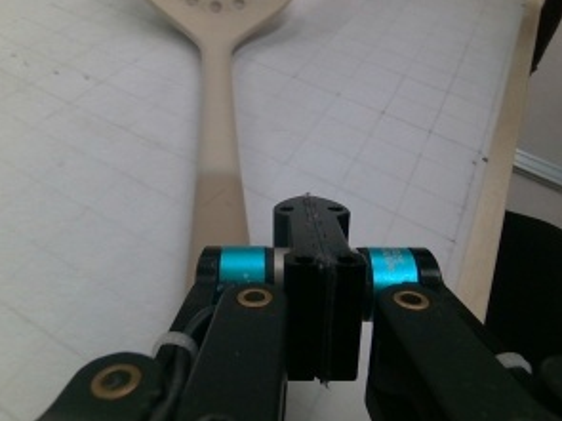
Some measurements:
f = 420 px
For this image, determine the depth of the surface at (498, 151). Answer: 7.7 inches.
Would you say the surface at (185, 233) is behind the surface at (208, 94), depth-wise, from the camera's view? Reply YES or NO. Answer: NO.
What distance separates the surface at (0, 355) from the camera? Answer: 4.3 inches.
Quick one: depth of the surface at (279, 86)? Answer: 8.0 inches.
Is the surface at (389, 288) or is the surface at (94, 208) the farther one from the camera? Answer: The surface at (94, 208).
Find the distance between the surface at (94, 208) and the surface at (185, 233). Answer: 1.3 inches.
